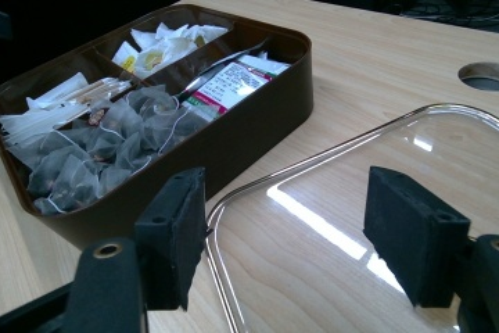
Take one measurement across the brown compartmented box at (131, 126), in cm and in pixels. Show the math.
Actual size ≈ 25.0 cm
Endpoints: (12, 183), (309, 44)
Size in pixels = sqrt((309 - 12)^2 + (183 - 44)^2) = 328 px
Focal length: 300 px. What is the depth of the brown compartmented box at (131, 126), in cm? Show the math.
Depth = focal length * actual size / size in pixels = 300 * 25.0 / 328 = 22.9 cm
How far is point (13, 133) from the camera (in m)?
0.26
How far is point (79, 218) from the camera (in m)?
0.18
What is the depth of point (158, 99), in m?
0.25
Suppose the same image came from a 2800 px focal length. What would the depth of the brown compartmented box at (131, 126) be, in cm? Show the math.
Depth = focal length * actual size / size in pixels = 2800 * 25.0 / 328 = 213.4 cm
